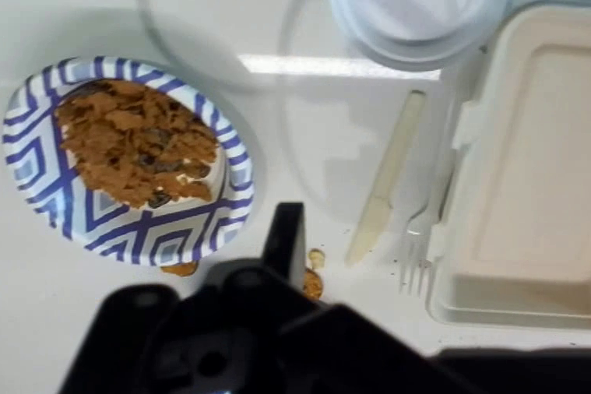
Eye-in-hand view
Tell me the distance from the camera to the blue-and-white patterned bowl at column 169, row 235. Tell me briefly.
Around 387mm.
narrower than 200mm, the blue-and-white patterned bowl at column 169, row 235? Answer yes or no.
yes
